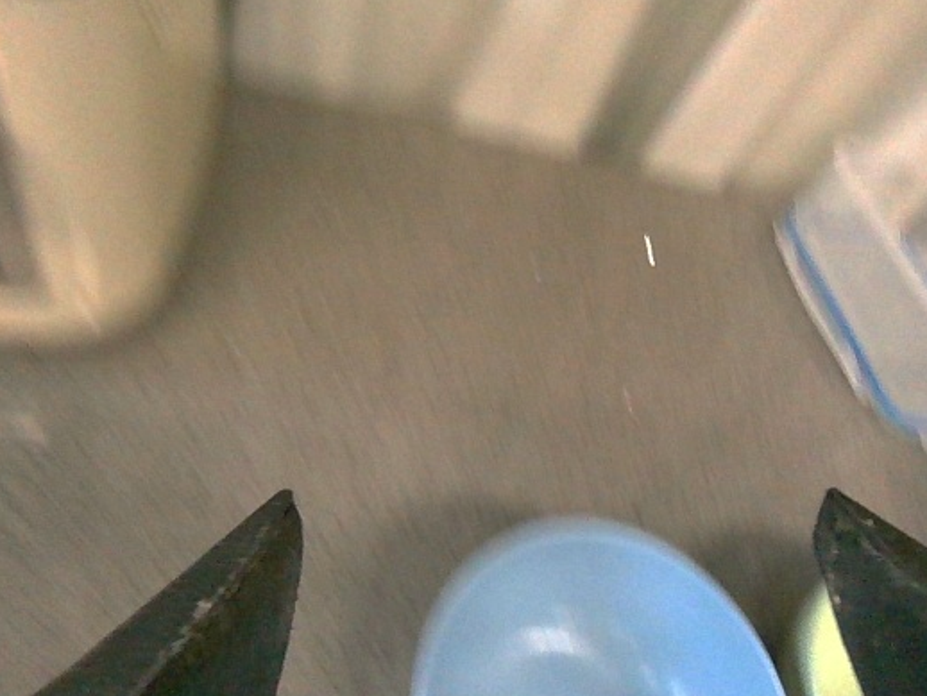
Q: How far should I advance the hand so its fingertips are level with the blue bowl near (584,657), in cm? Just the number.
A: 12.4
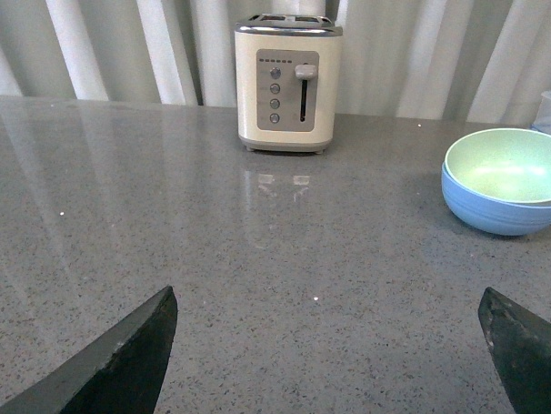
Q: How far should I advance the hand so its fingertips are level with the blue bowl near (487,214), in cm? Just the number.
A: 25.2
